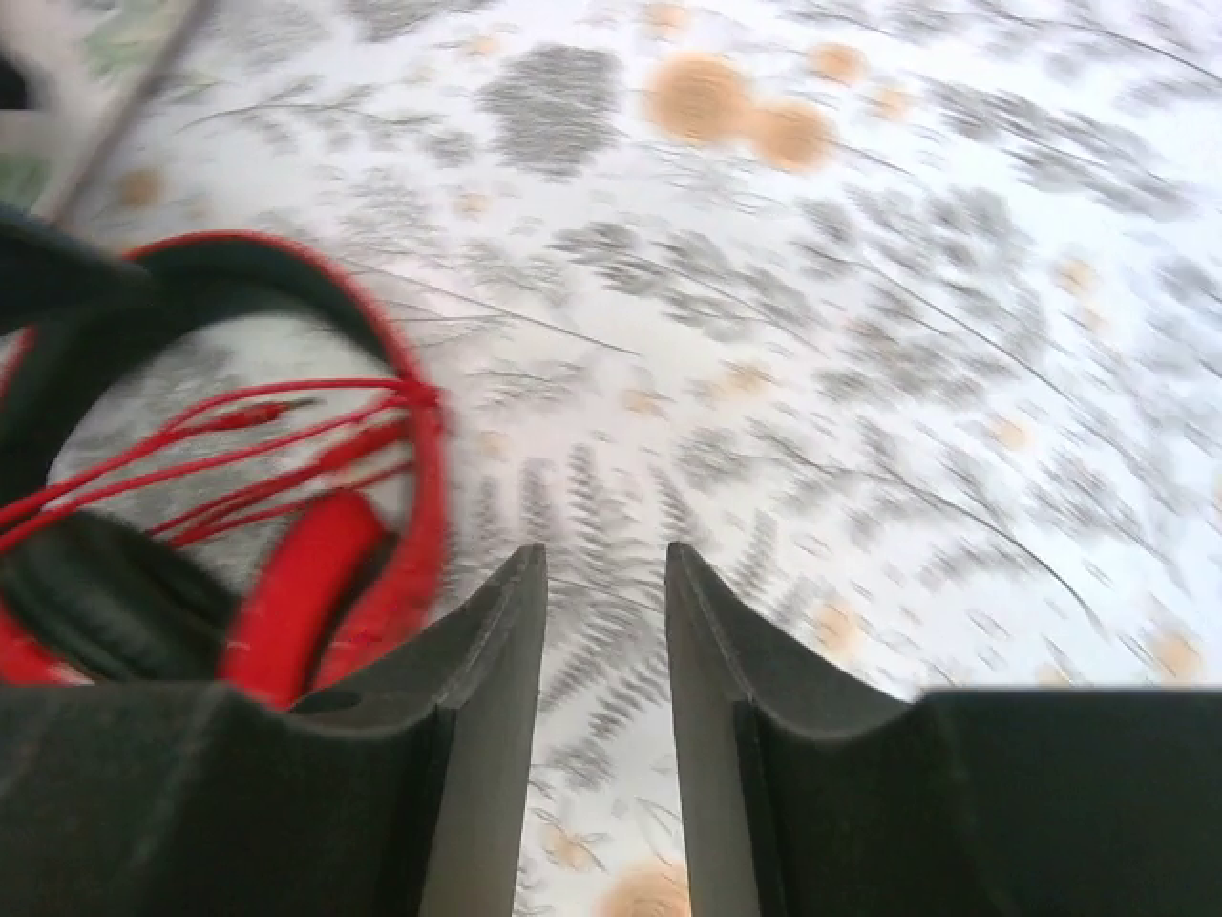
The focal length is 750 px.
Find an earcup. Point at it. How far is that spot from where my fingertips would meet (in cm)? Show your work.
Where the fingertips would meet: pixel (604, 563), depth ≈ 14.9 cm
Earcup: pixel (107, 597), depth ≈ 20.8 cm
Ahead = object depth − fingertip depth = 20.8 − 14.9 = 5.9 cm
Right of the fingertips ≈ -14.0 cm
Down from the fingertips ≈ 1.7 cm
Straight-line distance = √(ahead² + right² + down²) = √(5.9² + (-14.0)² + 1.7²) = 15.3 cm
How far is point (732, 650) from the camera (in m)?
0.091
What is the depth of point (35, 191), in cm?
31.4
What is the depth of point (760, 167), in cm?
29.8
